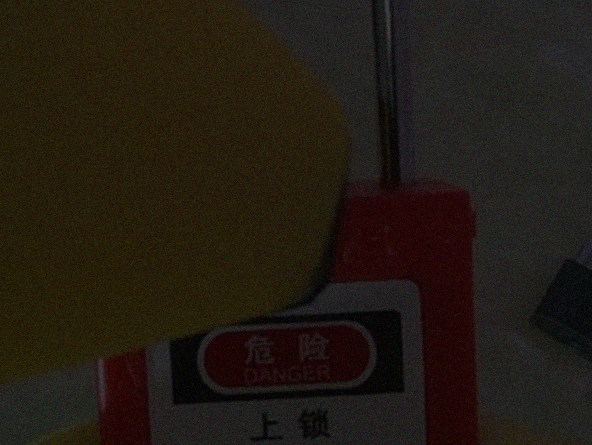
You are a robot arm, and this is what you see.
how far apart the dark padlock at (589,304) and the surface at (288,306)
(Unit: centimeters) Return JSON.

{"value_cm": 23.8}

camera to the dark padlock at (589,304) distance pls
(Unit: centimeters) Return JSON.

{"value_cm": 28.8}

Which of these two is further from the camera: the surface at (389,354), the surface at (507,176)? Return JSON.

{"value": "surface at (507,176)"}

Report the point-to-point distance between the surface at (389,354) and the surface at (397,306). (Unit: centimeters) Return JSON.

{"value_cm": 0.5}

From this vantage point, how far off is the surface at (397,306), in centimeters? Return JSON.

{"value_cm": 7.7}

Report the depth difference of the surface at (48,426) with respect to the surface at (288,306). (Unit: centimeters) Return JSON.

{"value_cm": 19.5}

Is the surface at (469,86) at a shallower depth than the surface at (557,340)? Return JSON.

{"value": false}

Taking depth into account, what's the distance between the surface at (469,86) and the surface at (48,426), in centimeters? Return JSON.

{"value_cm": 22.8}

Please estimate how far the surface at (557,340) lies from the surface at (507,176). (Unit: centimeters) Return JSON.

{"value_cm": 7.4}

